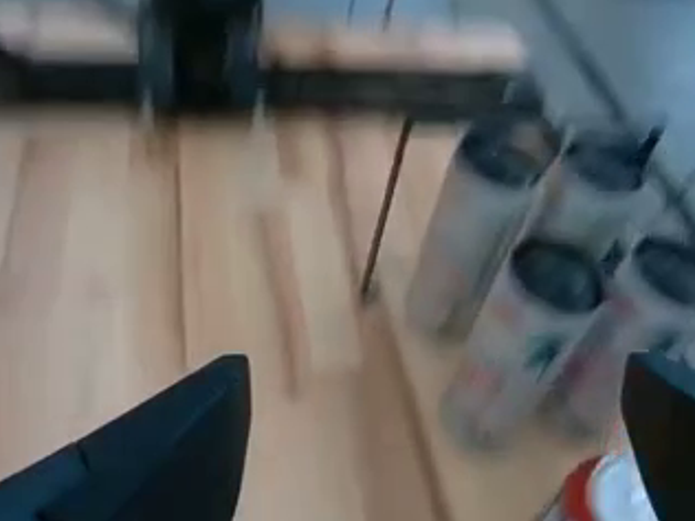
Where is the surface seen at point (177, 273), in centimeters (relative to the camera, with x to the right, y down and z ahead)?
(-13.8, 1.1, 58.8)

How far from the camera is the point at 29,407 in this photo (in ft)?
1.62

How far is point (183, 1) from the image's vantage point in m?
0.62

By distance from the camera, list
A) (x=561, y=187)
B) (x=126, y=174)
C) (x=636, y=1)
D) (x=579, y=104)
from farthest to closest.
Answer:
(x=636, y=1), (x=579, y=104), (x=126, y=174), (x=561, y=187)

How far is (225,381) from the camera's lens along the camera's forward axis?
0.10 meters

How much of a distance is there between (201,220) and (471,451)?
1.018 ft

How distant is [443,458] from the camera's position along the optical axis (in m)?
0.46

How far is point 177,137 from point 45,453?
33.3 centimetres

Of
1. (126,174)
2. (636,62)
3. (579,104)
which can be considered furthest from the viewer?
(636,62)

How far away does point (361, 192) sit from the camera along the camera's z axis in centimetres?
68.5

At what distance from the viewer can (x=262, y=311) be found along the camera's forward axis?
57.7 cm

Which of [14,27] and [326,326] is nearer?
[326,326]

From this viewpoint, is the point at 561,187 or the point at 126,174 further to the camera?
the point at 126,174

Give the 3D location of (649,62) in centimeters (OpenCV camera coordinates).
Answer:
(117.0, -76.5, 268.4)

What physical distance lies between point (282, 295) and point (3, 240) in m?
0.23

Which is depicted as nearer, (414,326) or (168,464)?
(168,464)

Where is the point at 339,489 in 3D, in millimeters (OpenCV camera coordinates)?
(-5, 156, 487)

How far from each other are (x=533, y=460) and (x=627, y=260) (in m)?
0.16

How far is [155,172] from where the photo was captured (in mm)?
660

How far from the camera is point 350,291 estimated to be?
0.60 meters

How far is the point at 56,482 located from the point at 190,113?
0.69m

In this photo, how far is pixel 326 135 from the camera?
2.411 feet

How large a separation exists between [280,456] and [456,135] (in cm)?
41.7
